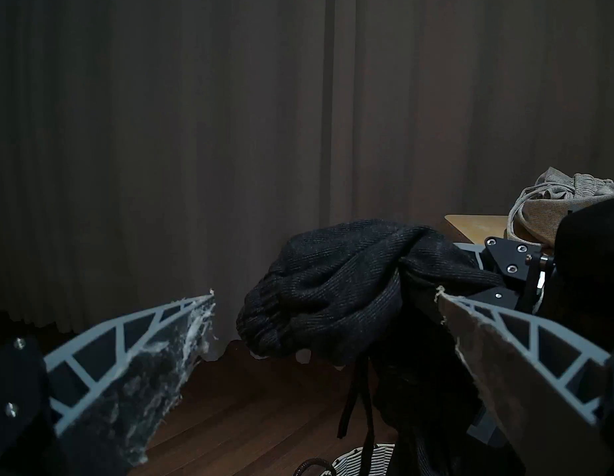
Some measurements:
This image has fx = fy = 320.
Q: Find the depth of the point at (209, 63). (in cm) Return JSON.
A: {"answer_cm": 95.3}
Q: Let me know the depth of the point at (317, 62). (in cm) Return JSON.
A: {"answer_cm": 91.3}
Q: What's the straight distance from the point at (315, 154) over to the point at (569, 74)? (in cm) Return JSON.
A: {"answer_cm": 92.6}
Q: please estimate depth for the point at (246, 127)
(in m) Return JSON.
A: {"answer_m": 1.006}
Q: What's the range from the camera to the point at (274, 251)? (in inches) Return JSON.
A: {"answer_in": 45.0}
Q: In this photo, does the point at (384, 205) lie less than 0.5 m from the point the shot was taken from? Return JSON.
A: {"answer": false}
